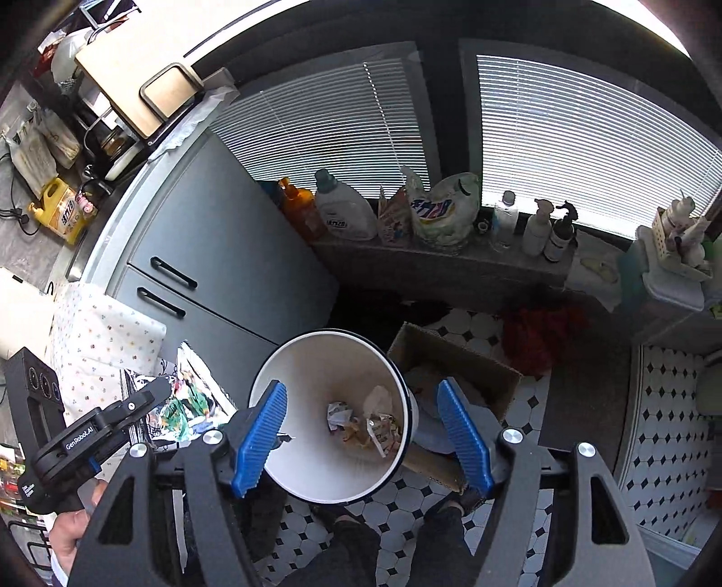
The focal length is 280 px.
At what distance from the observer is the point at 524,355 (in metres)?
0.751

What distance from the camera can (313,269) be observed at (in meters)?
0.920

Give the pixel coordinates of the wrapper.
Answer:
(189,402)

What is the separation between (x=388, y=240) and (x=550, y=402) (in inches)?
31.43

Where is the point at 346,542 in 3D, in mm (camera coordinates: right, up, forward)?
(-48, -746, 654)

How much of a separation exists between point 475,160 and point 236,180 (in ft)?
1.794

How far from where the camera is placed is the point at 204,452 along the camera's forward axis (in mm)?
64

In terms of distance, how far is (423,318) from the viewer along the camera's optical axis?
104.9cm

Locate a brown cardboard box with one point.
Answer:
[456, 361]

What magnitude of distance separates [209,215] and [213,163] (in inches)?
4.53

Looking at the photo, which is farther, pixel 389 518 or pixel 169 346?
pixel 389 518

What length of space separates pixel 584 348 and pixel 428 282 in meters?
0.683

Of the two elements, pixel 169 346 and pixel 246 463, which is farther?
pixel 169 346

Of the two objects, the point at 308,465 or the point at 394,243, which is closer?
the point at 308,465

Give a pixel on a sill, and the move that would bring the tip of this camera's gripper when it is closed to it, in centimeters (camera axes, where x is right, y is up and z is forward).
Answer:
[442,262], offset (23.0, 16.9, 62.7)

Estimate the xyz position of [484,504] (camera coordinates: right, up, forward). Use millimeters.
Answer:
(437, -689, 730)

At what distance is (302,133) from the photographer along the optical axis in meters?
0.592

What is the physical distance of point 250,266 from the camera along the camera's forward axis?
648 mm

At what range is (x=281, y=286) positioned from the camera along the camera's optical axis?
30.71 inches

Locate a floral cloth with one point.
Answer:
(99,343)

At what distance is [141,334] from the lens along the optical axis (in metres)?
0.364
